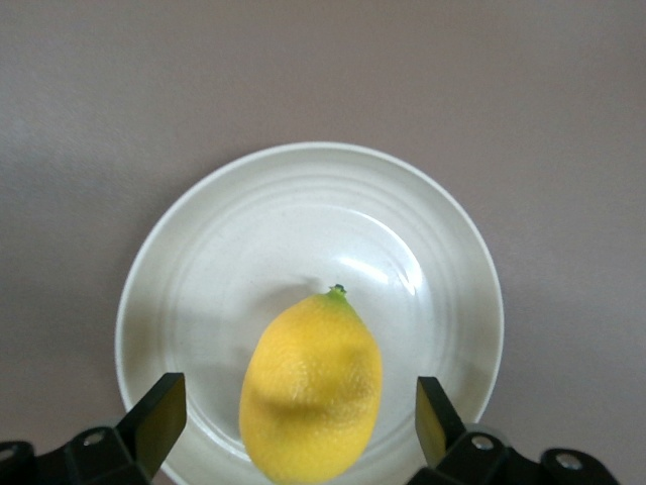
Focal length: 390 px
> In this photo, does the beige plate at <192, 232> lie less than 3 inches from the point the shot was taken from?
No
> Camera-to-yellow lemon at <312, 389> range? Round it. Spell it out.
Six inches
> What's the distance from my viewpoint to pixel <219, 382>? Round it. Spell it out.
Eight inches
